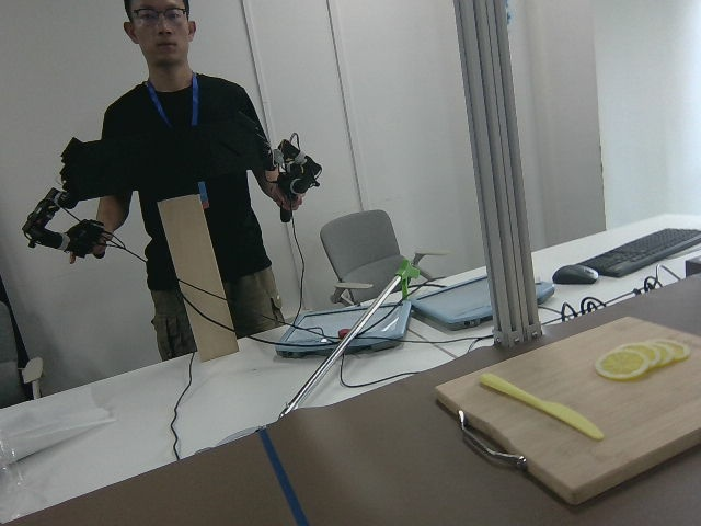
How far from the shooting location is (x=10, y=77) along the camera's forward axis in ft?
6.84

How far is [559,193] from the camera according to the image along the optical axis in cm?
268.6

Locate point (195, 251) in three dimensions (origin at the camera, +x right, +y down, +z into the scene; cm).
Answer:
(-35.9, -3.3, 117.6)

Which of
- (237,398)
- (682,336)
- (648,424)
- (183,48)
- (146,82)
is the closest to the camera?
(648,424)

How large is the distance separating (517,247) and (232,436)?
1.817ft

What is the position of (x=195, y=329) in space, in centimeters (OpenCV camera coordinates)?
(-36.7, 15.0, 120.3)

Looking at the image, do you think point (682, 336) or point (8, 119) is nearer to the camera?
point (682, 336)

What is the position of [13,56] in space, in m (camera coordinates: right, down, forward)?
(-1.386, -0.861, 2.079)

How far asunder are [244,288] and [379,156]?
1389 mm

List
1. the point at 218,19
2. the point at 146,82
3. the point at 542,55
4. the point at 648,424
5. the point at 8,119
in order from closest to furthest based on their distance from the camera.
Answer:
the point at 648,424 < the point at 146,82 < the point at 8,119 < the point at 218,19 < the point at 542,55

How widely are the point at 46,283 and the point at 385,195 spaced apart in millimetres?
1686

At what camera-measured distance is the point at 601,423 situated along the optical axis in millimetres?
513

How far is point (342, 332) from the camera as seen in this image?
1096 mm

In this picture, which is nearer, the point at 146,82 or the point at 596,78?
the point at 146,82

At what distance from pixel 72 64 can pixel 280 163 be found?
1.44 meters

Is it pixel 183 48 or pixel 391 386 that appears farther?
pixel 183 48

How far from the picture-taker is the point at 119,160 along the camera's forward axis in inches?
42.72

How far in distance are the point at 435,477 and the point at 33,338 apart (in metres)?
2.27

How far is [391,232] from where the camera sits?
2.50m

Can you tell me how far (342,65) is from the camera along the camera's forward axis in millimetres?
2584

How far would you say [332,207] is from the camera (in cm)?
269.7

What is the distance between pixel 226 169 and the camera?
1170mm

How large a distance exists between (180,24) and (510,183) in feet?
3.09
